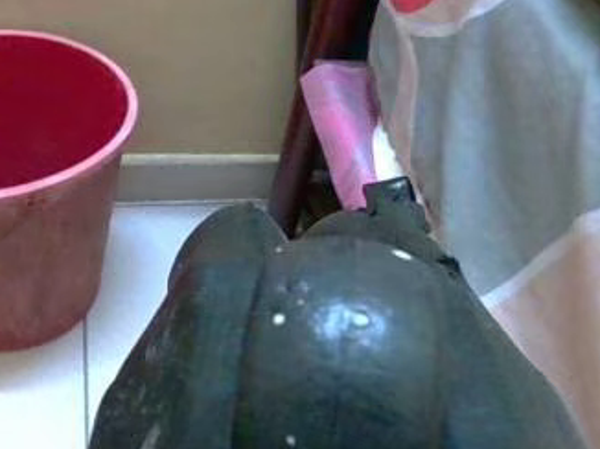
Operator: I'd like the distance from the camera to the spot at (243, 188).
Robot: Approximately 108.0 centimetres
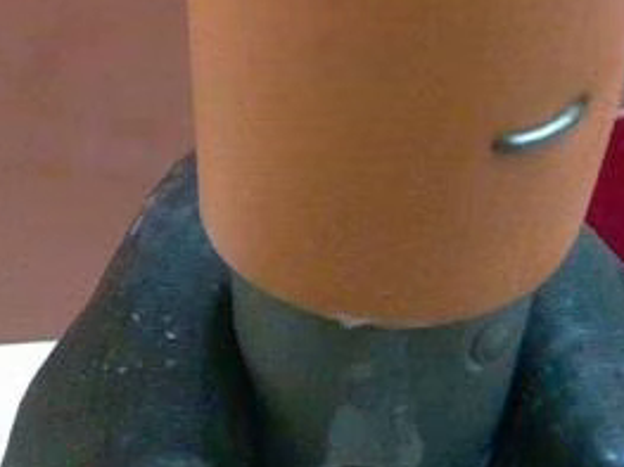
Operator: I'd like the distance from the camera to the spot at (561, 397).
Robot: Approximately 6.6 centimetres
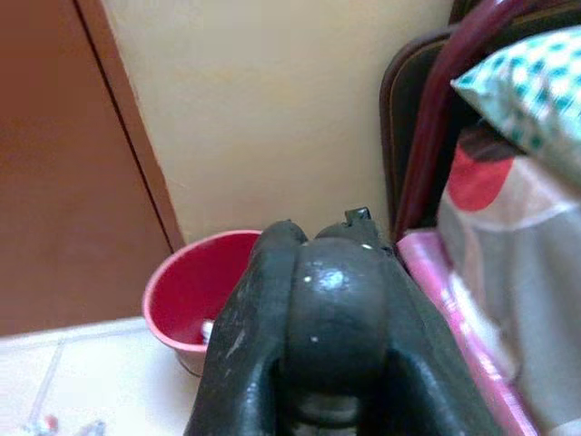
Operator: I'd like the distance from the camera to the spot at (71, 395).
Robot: Approximately 83.6 centimetres
